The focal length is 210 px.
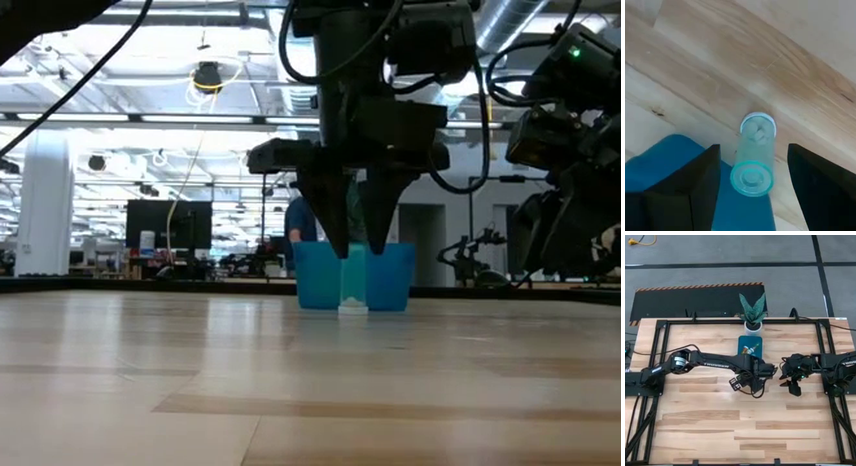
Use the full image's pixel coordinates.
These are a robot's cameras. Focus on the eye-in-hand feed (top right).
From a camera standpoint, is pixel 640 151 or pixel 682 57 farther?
pixel 640 151

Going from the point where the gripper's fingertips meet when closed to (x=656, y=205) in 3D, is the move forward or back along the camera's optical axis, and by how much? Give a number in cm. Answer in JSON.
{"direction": "back", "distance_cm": 7.1}

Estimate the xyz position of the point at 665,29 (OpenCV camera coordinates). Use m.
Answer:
(-0.052, -0.059, 0.142)

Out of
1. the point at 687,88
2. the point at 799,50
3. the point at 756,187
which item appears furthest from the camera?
the point at 687,88

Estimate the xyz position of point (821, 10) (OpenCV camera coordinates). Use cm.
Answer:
(4.8, -6.3, 12.5)

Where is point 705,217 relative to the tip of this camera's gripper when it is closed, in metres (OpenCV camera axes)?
(-0.021, 0.017, -0.035)

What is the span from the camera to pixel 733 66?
146 mm

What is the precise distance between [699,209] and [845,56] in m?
0.124

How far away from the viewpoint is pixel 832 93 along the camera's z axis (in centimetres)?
14.3

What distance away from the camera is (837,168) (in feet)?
0.249

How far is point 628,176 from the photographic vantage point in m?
0.112

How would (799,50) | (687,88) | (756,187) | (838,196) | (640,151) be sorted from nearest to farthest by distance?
1. (838,196)
2. (756,187)
3. (799,50)
4. (687,88)
5. (640,151)

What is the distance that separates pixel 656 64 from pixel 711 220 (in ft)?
0.387

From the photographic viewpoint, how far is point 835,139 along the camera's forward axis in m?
0.156

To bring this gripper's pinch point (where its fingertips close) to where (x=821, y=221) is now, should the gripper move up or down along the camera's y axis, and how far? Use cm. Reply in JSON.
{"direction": "down", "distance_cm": 1.8}

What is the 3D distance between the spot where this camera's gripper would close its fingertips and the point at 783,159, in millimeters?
67

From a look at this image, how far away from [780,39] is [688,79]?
0.233 ft

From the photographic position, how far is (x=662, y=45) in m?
0.147

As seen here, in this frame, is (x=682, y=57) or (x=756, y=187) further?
(x=682, y=57)

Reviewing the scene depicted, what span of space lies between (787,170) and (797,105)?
5.8 cm

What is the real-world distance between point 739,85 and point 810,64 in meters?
0.051

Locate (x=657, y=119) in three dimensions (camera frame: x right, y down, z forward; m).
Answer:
(-0.069, 0.003, 0.172)

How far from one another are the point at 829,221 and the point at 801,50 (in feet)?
0.337

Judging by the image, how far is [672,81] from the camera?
15.7cm

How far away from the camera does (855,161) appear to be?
161 mm

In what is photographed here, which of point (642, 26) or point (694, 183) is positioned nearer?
point (694, 183)

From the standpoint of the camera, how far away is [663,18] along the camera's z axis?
139mm
